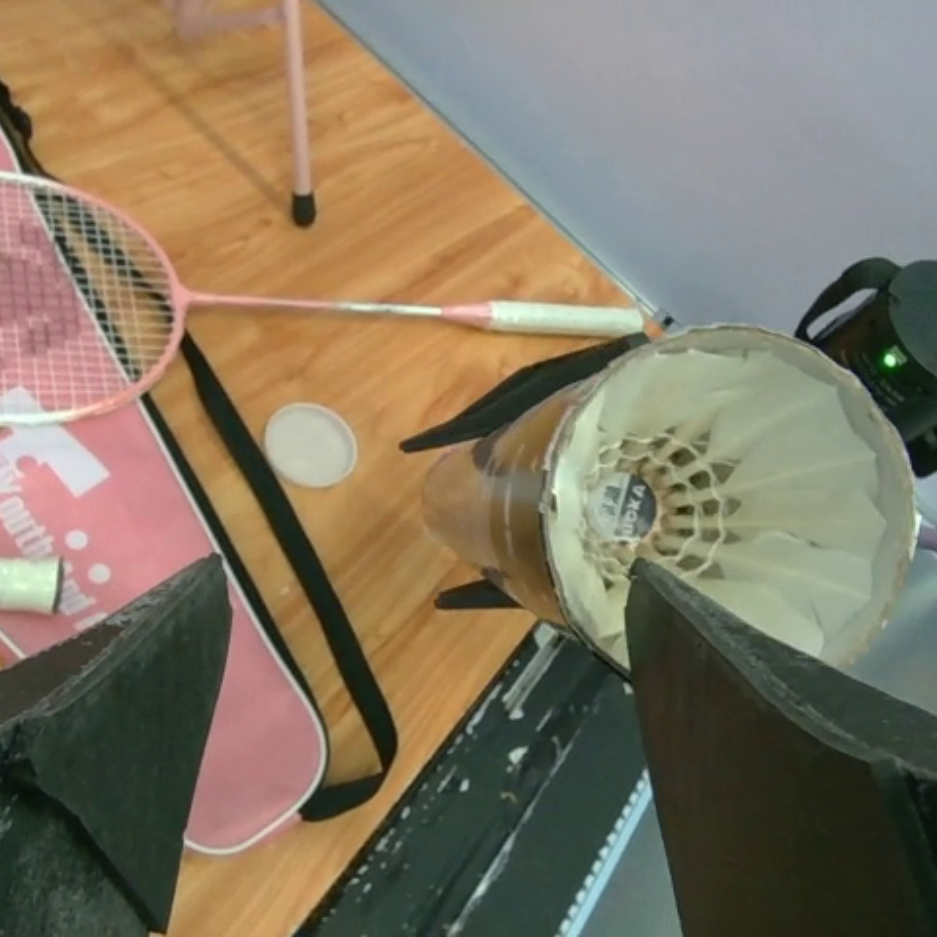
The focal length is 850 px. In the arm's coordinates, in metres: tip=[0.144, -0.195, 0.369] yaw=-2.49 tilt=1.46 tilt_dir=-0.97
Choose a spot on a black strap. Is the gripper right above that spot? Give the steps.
Black strap: at (336, 799)
Where the gripper would land: (166, 848)
Gap right in the image ≈ 0.086 m
Gap up in the image ≈ 0.029 m
Image right, in the arm's axes = (cos(yaw), sin(yaw)) = (cos(-2.49), sin(-2.49)) = (-0.795, -0.606)
Image up, in the arm's axes = (-sin(yaw), cos(yaw)) = (0.606, -0.795)
Move = gap right * image right + gap up * image up = 0.086 * (-0.795, -0.606) + 0.029 * (0.606, -0.795) = (-0.051, -0.075) m
Target = tip + move = (0.144, -0.195) + (-0.051, -0.075) = (0.093, -0.270) m
Distance to move = sqrt((-0.051)^2 + (-0.075)^2) = 0.091 m
Lined up (within 0.02 m)? 0.091 >= 0.02, so no
